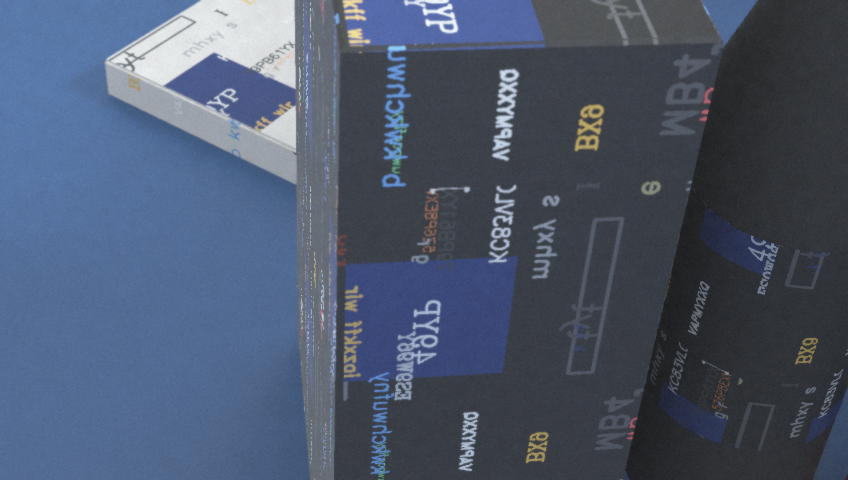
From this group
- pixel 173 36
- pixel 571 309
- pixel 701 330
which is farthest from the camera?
pixel 173 36

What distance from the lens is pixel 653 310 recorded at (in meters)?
0.271

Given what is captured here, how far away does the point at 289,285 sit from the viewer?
48.6cm

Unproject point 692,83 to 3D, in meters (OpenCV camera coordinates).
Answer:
(0.046, -0.027, 0.235)

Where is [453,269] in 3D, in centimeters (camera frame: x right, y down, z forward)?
(0.6, 0.6, 25.6)

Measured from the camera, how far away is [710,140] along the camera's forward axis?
0.340 meters

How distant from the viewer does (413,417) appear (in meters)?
0.282

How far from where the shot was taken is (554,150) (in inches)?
9.47

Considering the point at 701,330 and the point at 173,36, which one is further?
the point at 173,36

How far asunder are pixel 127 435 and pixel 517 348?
19.7 centimetres

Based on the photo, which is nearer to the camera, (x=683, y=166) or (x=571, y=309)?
(x=683, y=166)

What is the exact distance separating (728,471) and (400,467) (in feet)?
0.454

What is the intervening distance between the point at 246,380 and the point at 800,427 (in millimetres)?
178

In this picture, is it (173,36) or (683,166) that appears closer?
(683,166)

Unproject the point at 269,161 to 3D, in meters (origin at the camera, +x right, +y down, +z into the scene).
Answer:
(-0.060, -0.031, 0.530)

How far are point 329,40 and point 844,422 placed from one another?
0.275 m

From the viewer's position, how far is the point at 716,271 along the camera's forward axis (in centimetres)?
35.4

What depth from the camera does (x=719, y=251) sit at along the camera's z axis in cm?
35.0

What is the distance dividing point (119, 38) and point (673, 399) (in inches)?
12.69

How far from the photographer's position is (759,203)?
33.4 centimetres

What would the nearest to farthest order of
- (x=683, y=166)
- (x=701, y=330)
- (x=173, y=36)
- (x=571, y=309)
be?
(x=683, y=166)
(x=571, y=309)
(x=701, y=330)
(x=173, y=36)

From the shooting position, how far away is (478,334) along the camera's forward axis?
0.269 meters

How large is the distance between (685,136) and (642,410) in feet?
0.595
